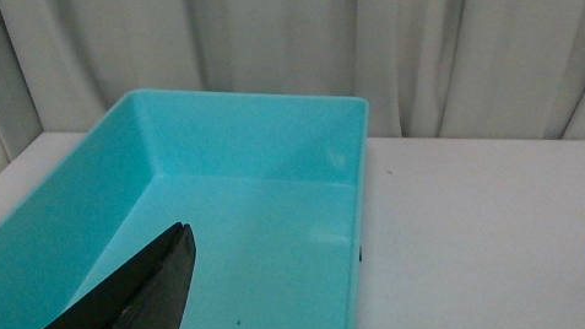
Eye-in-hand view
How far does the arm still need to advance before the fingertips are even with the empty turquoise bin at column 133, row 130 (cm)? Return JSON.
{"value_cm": 34.6}

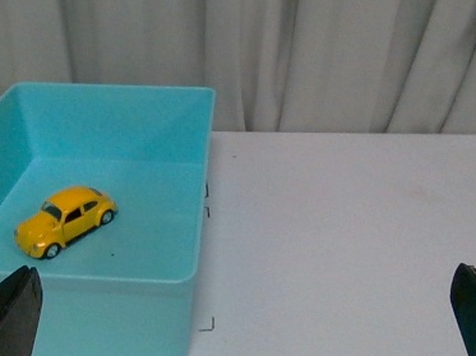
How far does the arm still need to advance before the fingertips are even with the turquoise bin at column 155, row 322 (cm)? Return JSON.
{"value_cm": 16.6}

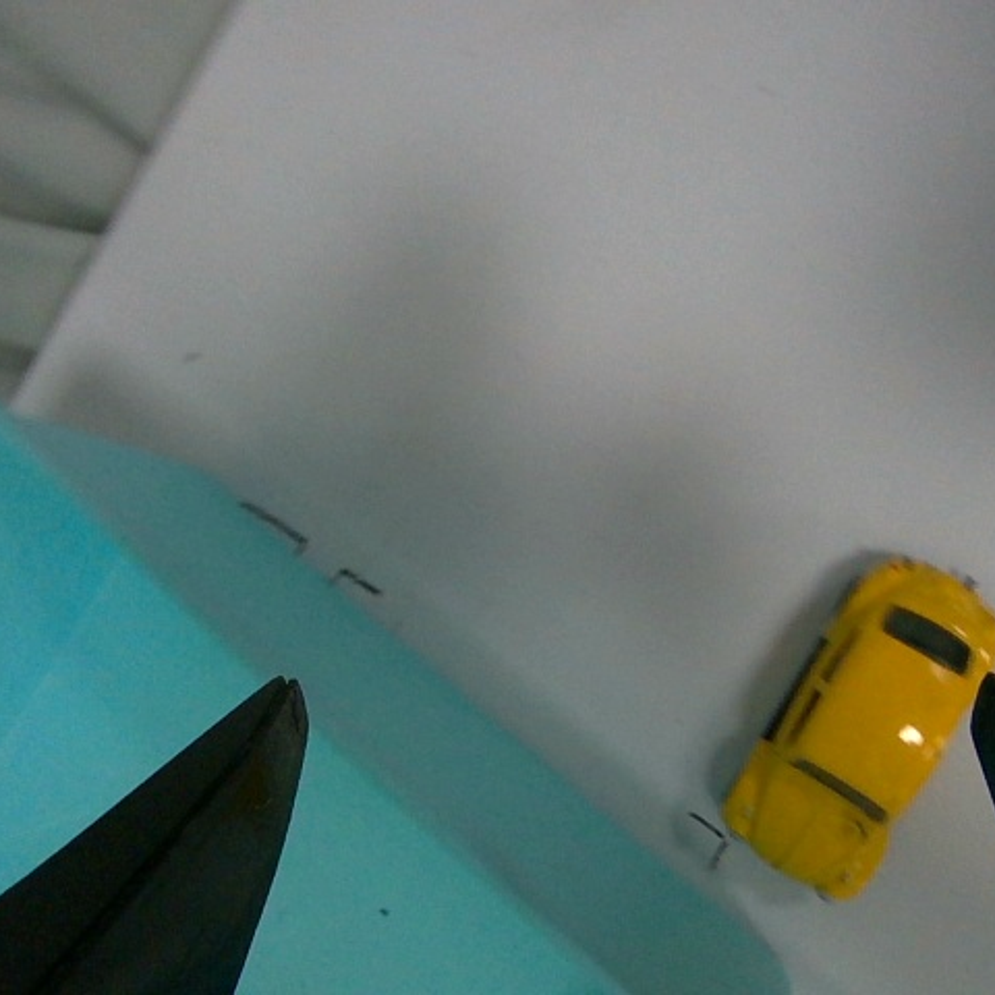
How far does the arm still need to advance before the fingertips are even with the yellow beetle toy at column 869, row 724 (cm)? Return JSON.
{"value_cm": 8.7}

